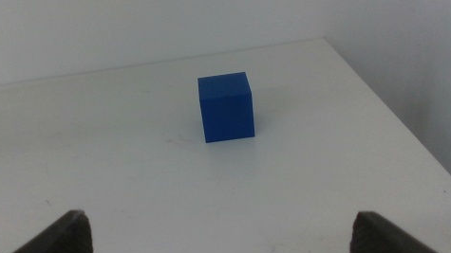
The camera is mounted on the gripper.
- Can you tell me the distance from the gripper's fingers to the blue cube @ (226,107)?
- 29.9 centimeters
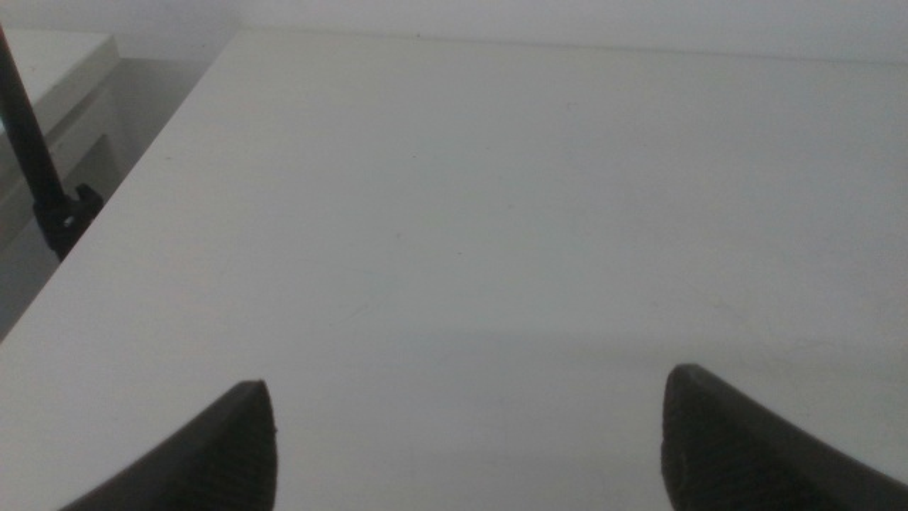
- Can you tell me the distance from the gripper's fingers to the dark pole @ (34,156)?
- 43.8 centimeters
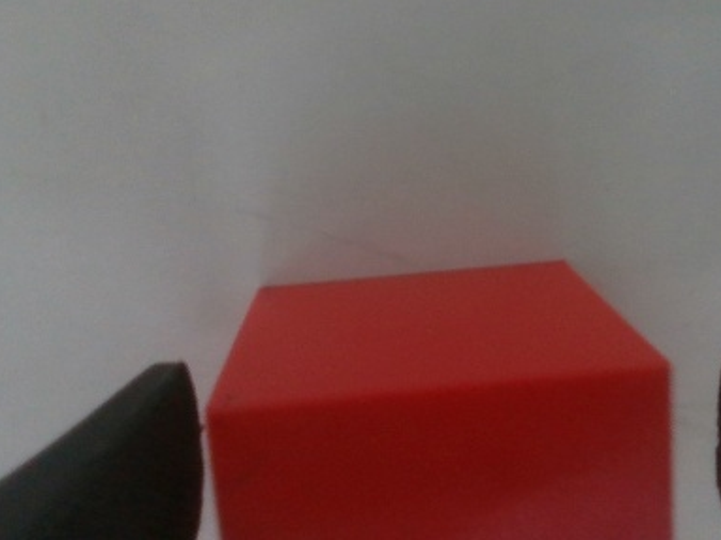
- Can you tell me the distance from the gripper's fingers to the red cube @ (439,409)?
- 2.3 centimeters
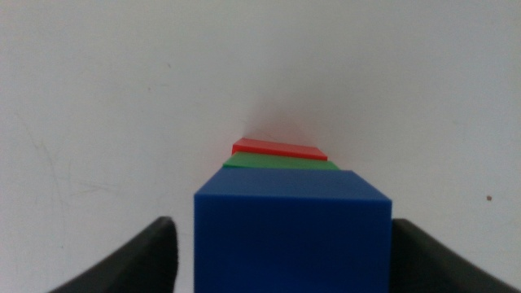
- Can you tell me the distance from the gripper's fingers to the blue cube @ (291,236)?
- 2.1 centimeters
